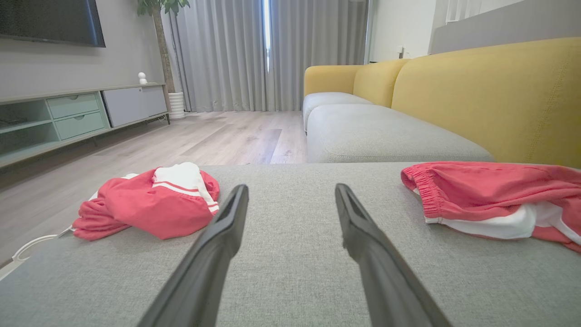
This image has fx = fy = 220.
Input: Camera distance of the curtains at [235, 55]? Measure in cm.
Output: 344.1 cm
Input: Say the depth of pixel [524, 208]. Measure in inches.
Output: 9.7 in
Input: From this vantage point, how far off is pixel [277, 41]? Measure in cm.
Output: 334.7 cm
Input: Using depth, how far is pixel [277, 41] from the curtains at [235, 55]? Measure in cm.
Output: 68.4 cm
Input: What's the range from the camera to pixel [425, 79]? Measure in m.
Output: 1.178 m
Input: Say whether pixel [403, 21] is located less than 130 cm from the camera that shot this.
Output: no
